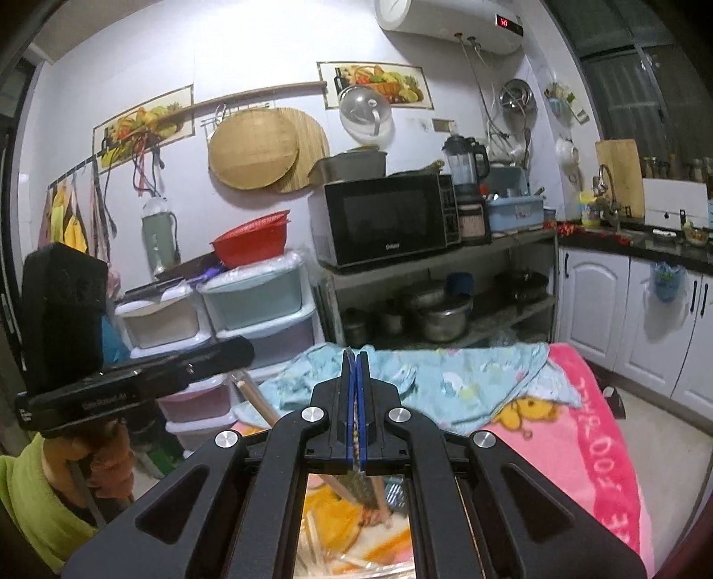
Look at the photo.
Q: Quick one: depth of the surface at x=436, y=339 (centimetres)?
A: Approx. 102 cm
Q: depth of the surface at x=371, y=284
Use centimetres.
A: Approx. 124 cm
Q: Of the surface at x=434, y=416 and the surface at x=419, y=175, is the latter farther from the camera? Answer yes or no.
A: Yes
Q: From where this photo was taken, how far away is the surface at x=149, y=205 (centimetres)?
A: Approx. 85 cm
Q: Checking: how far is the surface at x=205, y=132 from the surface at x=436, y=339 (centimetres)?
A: Approx. 130 cm
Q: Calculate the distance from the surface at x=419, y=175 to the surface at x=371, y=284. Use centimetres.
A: Approx. 56 cm
